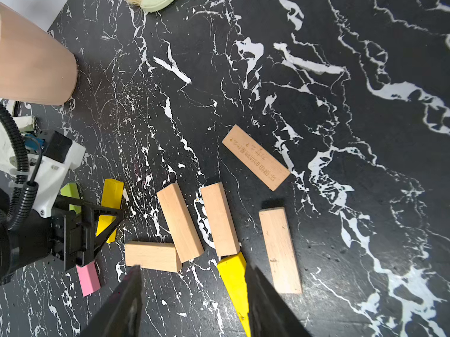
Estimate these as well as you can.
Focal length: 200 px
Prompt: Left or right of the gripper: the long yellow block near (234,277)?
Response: right

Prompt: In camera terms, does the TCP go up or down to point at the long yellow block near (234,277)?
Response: down

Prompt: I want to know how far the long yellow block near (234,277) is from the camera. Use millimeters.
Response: 216

